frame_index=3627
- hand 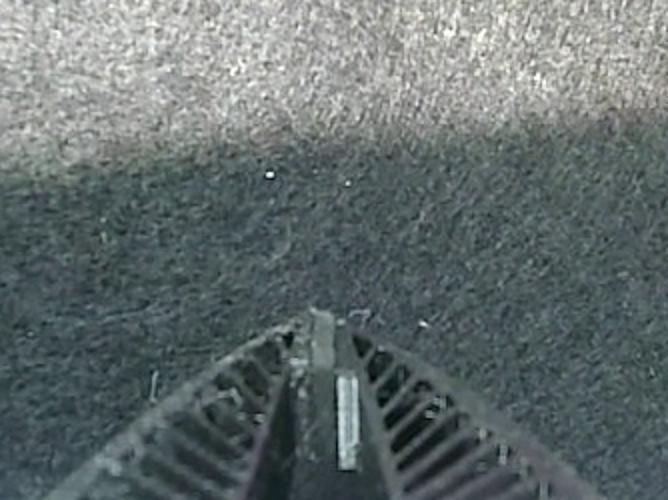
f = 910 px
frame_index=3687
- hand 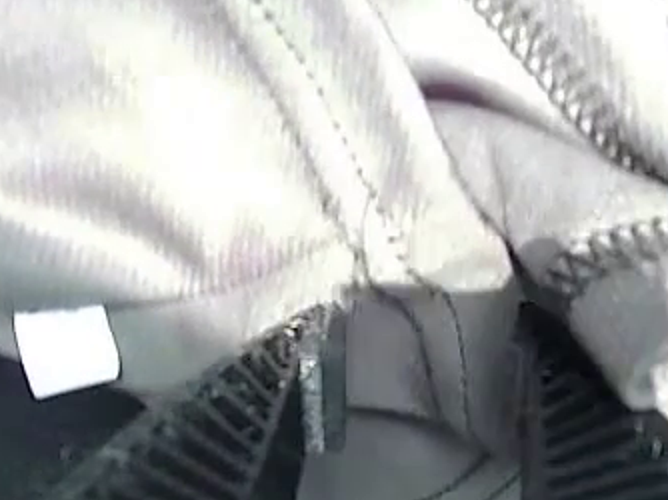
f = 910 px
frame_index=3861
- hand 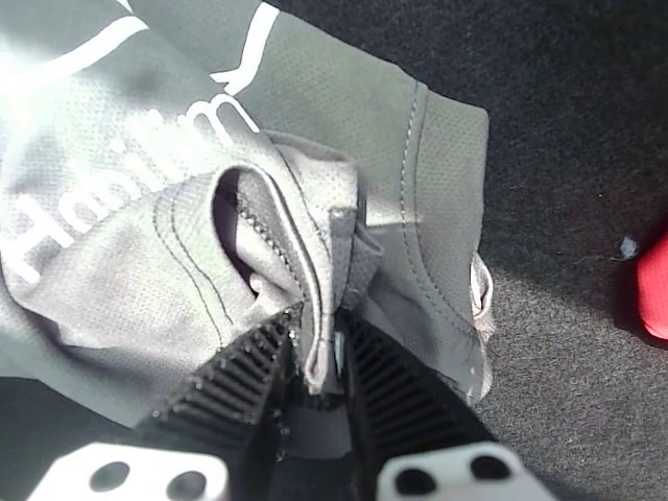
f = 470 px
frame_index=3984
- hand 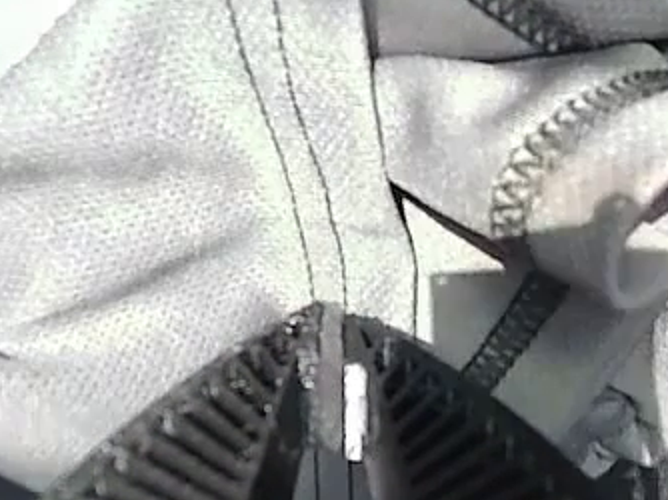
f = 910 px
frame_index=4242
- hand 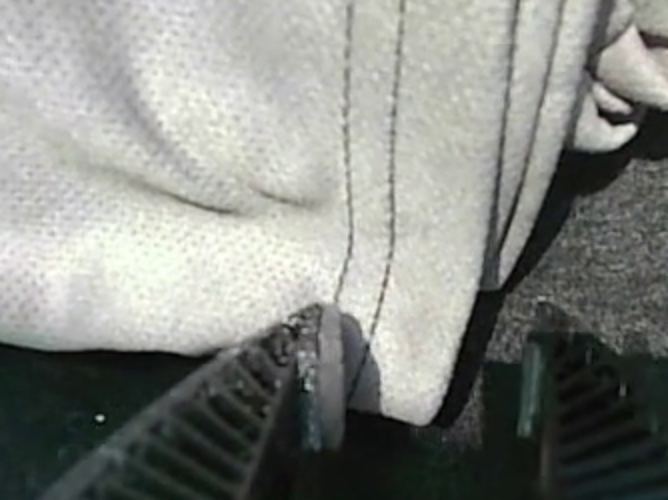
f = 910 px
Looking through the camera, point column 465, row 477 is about 161 mm away.
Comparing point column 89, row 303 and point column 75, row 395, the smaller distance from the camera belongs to point column 89, row 303.
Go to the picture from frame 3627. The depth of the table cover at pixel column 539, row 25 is 148 mm.
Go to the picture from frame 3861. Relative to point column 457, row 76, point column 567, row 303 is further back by 38 mm.
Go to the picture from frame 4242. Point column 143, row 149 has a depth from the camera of 122 mm.
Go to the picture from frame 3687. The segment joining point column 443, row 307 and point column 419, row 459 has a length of 34 mm.
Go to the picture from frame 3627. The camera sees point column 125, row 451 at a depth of 102 mm.
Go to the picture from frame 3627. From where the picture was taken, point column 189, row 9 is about 140 mm away.
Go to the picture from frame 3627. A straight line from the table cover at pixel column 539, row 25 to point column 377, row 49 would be 28 mm long.
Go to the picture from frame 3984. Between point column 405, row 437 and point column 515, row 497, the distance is 17 mm.
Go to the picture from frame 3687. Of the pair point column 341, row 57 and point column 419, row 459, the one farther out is point column 419, row 459.
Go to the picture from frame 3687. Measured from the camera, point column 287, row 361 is 129 mm away.
